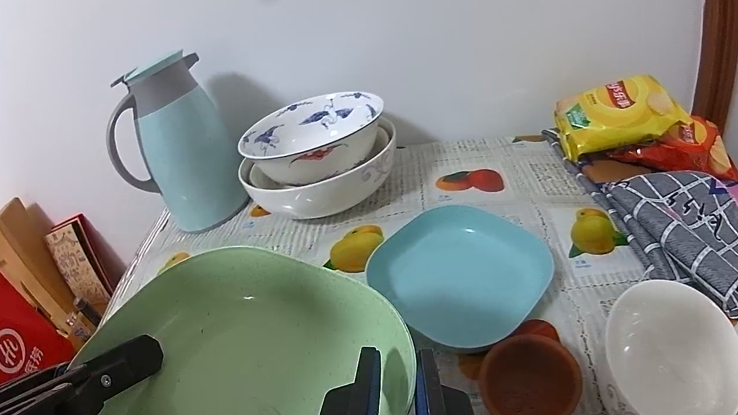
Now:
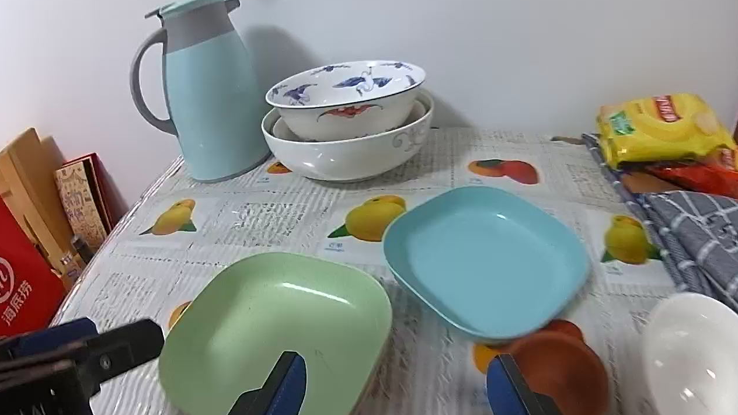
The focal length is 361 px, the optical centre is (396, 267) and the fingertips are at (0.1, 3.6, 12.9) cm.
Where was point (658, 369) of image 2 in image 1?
[626, 354]
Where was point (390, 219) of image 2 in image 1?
[370, 250]
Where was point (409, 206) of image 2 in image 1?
[386, 234]
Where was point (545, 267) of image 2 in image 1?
[513, 273]
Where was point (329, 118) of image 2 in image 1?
[300, 163]
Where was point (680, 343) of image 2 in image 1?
[644, 327]
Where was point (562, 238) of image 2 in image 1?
[527, 244]
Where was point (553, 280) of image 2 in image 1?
[522, 284]
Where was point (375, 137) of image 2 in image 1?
[344, 175]
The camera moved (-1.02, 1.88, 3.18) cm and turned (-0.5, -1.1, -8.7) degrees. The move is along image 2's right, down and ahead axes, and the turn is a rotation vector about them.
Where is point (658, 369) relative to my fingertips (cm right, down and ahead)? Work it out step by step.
In image 1: (626, 354)
Lens distortion: too large to triangulate
Estimated depth ≈ 20.5 cm
Right of the camera ≈ 19.2 cm
Down from the camera ≈ 7.4 cm
Offset = (right, down, depth) − fingertips = (19.2, 7.4, 20.5) − (0.1, 3.6, 12.9) = (19.1, 3.8, 7.6) cm
Is that point where the fingertips would close? no
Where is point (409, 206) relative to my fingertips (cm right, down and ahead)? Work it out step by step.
In image 1: (386, 234)
Lens distortion: small
Without the rotation = (386, 234) rotated by (0.5, 1.1, 8.7) degrees = (398, 230)
Shift in y = 230 − 206 = 24 px
Pixels from centre = 230 − 267 = -37 px
Depth = (focal length × move down − pixels from centre × move ahead) / shift = (361 × 1.88 − (-37) × 3.18) / 24 = (678.68 − (-117.66)) / 24 = 796.34 / 24 = 33.2 cm
Right of the camera = (x − centre x) × depth / focal length = (409 − 396) × 33.2 / 361 = 1.2 cm
Down from the camera = (y − centre y) × depth / focal length = (206 − 267) × 33.2 / 361 = -5.6 cm
Offset = (right, down, depth) − fingertips = (1.2, -5.6, 33.2) − (0.1, 3.6, 12.9) = (1.1, -9.2, 20.3) cm
Is that point where the fingertips would close? no
